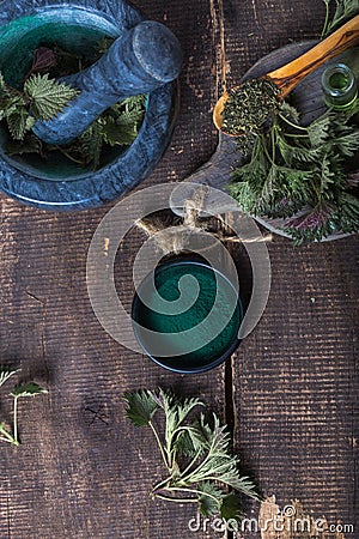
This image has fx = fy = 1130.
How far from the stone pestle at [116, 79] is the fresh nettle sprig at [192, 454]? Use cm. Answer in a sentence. The fresh nettle sprig at [192, 454] and the stone pestle at [116, 79] sit about 31.4 cm from each other.
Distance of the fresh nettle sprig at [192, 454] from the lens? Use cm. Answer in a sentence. The range from the camera to the fresh nettle sprig at [192, 454] is 88.8 cm.
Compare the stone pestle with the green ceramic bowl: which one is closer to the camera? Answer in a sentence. Between the stone pestle and the green ceramic bowl, the one more in the foreground is the stone pestle.
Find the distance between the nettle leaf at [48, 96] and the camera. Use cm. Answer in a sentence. In this image, the depth of the nettle leaf at [48, 96] is roughly 76.3 cm.
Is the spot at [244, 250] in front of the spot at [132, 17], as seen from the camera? No.
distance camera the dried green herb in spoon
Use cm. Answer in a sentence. The dried green herb in spoon sits 83.8 cm from the camera.
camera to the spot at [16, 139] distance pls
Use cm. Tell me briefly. The spot at [16, 139] sits 80.4 cm from the camera.
